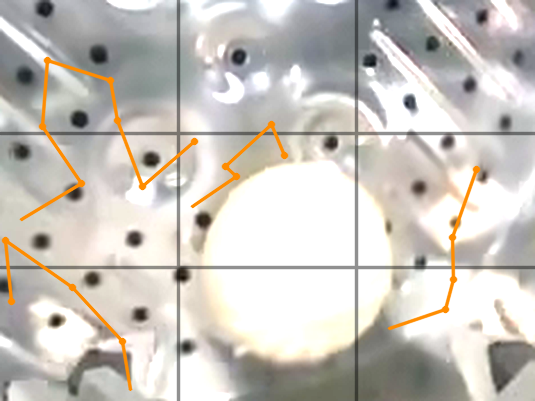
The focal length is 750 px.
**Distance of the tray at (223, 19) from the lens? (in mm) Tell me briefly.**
Roughly 280 millimeters from the viewpoint.

